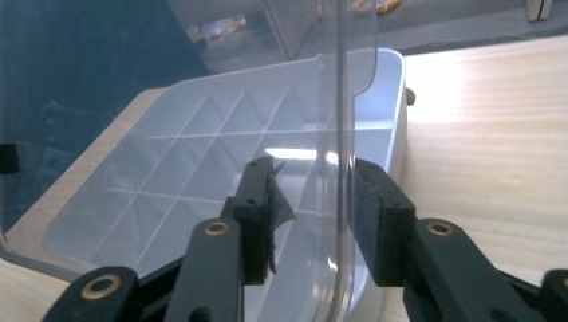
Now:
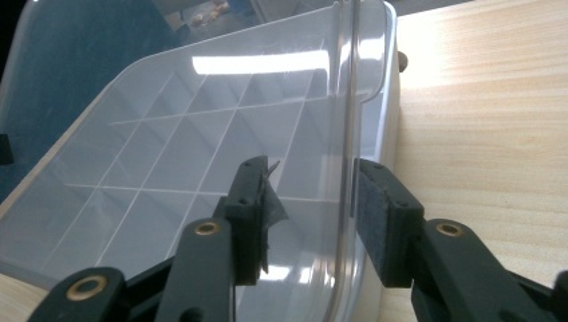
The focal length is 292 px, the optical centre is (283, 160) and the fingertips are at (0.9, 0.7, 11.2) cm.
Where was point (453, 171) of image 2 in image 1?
[449, 198]
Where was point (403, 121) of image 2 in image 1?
[409, 152]
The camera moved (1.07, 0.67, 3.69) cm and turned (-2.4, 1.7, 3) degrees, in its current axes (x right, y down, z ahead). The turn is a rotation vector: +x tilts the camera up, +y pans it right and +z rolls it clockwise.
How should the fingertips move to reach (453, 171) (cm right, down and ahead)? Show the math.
In image 1: (449, 198)
Lens distortion: small
Without the rotation = (449, 198) rotated by (2.4, -1.7, -3) degrees = (439, 177)
Shift in x = 439 - 453 = -14 px
Pixels from centre = 439 - 283 = 156 px
Depth = (focal length * move right - pixels from centre * move ahead) / shift = (292 * 1.07 - 156 * 3.69) / (-14) = (312.44 - 575.64) / (-14) = -263.2 / (-14) = 18.8 cm
Right of the camera = (x - centre x) * depth / focal length = (453 - 283) * 18.8 / 292 = 10.9 cm
Down from the camera = (y - centre y) * depth / focal length = (171 - 160) * 18.8 / 292 = 0.7 cm
From the fingertips = (right, down, depth) - fingertips = (10.9, 0.7, 18.8) - (0.9, 0.7, 11.2) = (10.0, 0.0, 7.6) cm
If I closed now, would that point be between the fingertips? no
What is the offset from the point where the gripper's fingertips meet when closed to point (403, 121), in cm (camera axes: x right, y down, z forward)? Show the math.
In image 1: (409, 152)
Lens distortion: small
Without the rotation = (409, 152) rotated by (2.4, -1.7, -3) degrees = (398, 134)
Shift in y = 134 - 121 = 13 px
Pixels from centre = 134 - 160 = -26 px
Depth = (focal length * move down - pixels from centre * move ahead) / shift = (292 * 0.67 - (-26) * 3.69) / 13 = (195.64 - (-95.94)) / 13 = 291.58 / 13 = 22.4 cm
Right of the camera = (x - centre x) * depth / focal length = (403 - 283) * 22.4 / 292 = 9.2 cm
Down from the camera = (y - centre y) * depth / focal length = (121 - 160) * 22.4 / 292 = -3.0 cm
From the fingertips = (right, down, depth) - fingertips = (9.2, -3.0, 22.4) - (0.9, 0.7, 11.2) = (8.3, -3.7, 11.2) cm
If I closed now, would that point be between the fingertips? no
